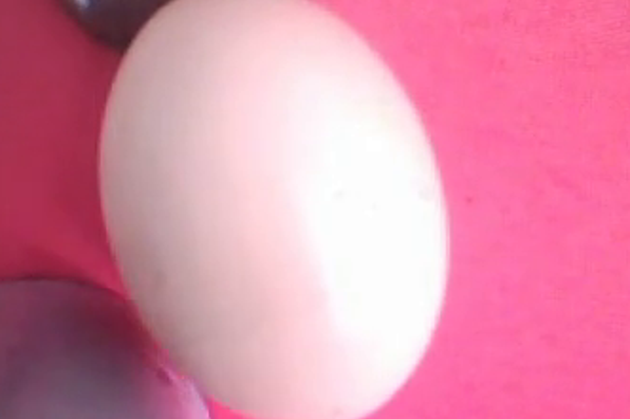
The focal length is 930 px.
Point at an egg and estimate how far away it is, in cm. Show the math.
Pixel: (277, 217)
Opposite edges: (113, 252), (434, 160)
Size in the image = sqrt((434 - 113)^2 + (252 - 160)^2) = 334 px
Actual size: about 4.0 cm
Depth = focal length * actual size / size in the image = 930 * 4.0 / 334 = 11.1 cm
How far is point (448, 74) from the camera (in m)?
0.13
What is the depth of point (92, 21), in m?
0.13
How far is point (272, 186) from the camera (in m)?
0.10
